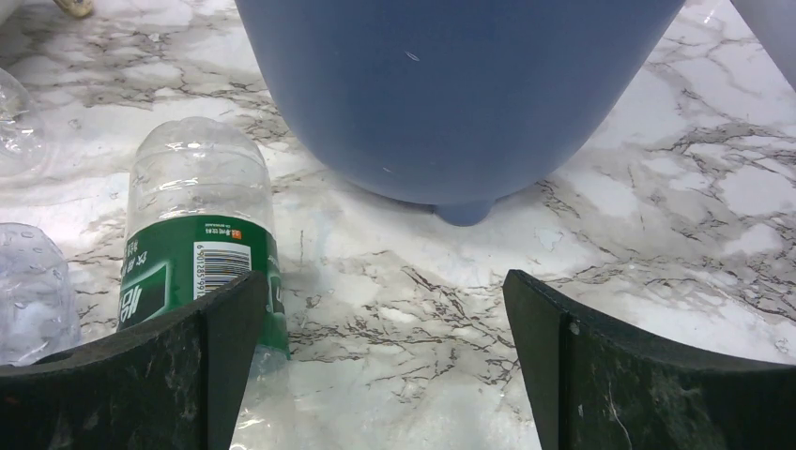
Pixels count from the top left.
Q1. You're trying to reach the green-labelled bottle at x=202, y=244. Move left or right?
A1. Left.

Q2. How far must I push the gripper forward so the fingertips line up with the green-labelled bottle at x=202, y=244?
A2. 15 mm.

